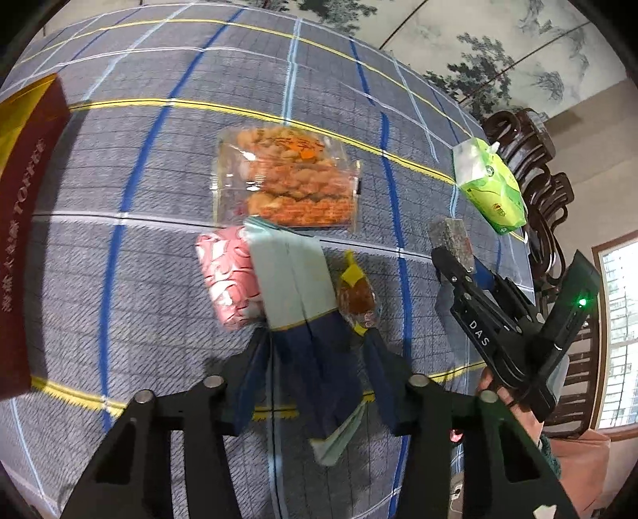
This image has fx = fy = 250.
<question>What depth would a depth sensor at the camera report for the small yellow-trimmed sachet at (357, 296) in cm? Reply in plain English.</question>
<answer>14.8 cm, roughly.</answer>
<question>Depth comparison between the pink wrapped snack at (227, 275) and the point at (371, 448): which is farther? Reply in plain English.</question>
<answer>I'd go with the point at (371, 448).</answer>
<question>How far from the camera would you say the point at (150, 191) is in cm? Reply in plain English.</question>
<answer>Maybe 12.4 cm.</answer>
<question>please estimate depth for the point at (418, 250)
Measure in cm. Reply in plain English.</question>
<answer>About 21.0 cm from the camera.</answer>
